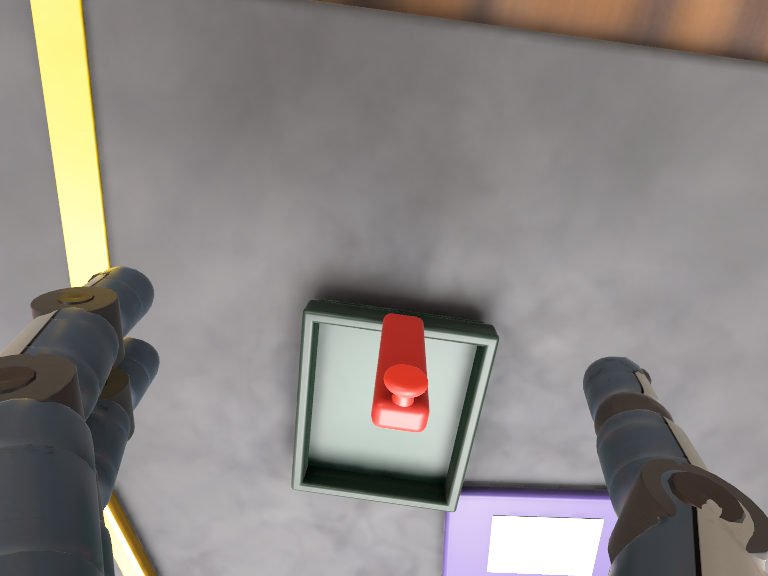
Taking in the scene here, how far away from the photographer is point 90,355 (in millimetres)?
78

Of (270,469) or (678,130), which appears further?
(270,469)

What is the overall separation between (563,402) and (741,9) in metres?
0.180

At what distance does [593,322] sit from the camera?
191mm

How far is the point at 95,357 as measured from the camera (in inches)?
3.12

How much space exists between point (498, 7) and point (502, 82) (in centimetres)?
3.1

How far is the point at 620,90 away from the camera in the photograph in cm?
15.8

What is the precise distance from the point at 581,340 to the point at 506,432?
0.205 feet

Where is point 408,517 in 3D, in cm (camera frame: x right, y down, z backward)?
(1.4, 13.5, -23.8)

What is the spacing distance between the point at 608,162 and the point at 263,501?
0.252 metres

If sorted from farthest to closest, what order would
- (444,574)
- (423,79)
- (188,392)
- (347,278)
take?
(444,574) → (188,392) → (347,278) → (423,79)

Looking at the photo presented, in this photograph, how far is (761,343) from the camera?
0.191 m

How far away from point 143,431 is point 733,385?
308 millimetres

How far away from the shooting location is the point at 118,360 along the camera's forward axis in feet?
0.320

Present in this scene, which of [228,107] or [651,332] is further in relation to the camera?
[651,332]

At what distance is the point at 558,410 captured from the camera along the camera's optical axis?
0.208 m

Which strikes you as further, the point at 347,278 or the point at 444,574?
the point at 444,574

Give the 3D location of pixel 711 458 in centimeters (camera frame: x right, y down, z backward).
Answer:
(17.2, 9.0, -21.4)

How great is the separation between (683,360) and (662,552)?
168 millimetres

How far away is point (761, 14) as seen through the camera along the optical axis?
0.158m

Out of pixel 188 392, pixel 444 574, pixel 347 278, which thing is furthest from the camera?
pixel 444 574

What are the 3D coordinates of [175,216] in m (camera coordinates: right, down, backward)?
(-0.095, -0.032, -0.184)

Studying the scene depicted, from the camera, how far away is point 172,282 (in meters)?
0.195
